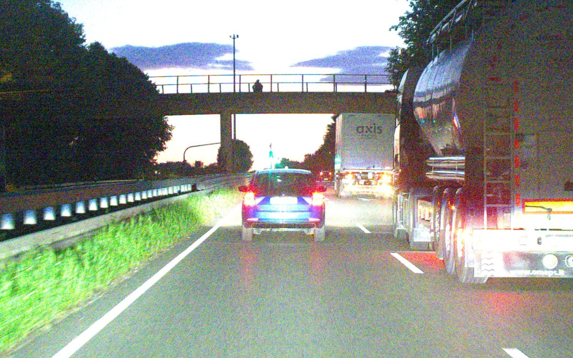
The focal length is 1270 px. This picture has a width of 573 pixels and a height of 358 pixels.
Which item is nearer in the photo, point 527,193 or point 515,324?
point 515,324

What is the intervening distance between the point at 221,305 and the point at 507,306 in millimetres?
3079

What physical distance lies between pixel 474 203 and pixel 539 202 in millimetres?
1354

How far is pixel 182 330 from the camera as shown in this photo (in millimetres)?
11546

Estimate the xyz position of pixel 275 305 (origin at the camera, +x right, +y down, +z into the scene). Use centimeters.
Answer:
(-11, 134, 1358)

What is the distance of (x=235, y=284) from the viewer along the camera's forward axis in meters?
15.9

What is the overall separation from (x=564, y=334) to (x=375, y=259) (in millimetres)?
8763

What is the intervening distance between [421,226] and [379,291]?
841 centimetres

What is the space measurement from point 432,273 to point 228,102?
189 feet

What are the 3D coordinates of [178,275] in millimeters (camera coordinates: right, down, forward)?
(-1452, 1292, 17131)

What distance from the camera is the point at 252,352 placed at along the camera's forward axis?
10.1m

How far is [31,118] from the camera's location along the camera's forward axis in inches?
3099

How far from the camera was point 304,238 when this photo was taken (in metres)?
25.6

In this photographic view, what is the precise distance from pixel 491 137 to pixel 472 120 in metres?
0.47

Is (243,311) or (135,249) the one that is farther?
(135,249)

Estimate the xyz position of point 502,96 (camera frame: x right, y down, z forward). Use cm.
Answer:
(262, -100, 1546)

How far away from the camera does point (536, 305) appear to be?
541 inches

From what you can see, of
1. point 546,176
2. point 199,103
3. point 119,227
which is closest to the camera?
point 546,176

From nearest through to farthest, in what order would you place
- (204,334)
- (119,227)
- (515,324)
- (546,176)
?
(204,334) < (515,324) < (546,176) < (119,227)

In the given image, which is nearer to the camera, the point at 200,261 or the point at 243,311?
the point at 243,311

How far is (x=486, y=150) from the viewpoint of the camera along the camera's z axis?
1716 centimetres

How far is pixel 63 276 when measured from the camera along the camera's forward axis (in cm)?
1257

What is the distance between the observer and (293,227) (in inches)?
953
